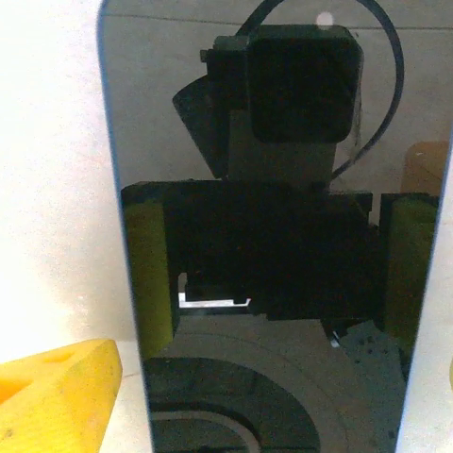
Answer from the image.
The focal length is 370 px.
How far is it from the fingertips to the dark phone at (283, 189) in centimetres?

Approximately 4.3 cm.

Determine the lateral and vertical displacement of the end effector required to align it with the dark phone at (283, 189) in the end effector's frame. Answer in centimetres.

0.1 cm to the left, then 4.0 cm up.

